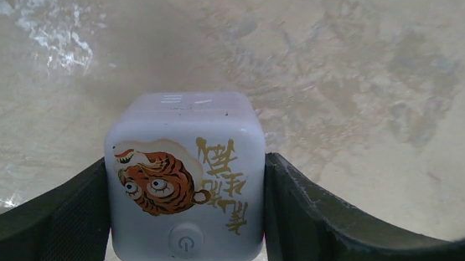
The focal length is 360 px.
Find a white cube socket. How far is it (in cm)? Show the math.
Pixel: (184, 142)
Opposite edges: (108, 180), (263, 177)
Span in pixels = sqrt((263 - 108)^2 + (180 - 177)^2) = 155 px
True span ≈ 5.3 cm
Distance from the camera = focal length * true span / span in pixels = 360 * 5.3 / 155 = 12.3 cm
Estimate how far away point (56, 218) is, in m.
0.08
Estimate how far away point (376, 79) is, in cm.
27.1
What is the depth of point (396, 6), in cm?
26.9
